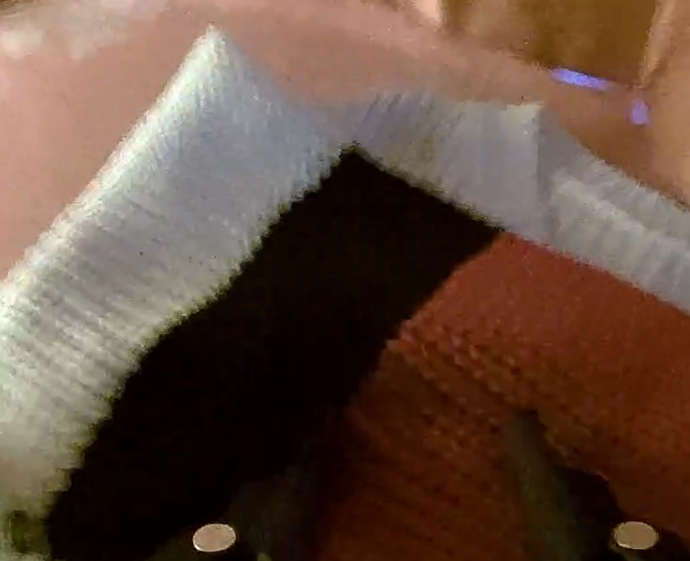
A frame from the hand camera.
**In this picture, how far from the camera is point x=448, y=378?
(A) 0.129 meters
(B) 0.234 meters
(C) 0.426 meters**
(A)

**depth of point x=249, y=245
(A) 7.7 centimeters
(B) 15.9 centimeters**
(B)

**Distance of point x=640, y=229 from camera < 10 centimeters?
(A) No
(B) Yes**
(A)

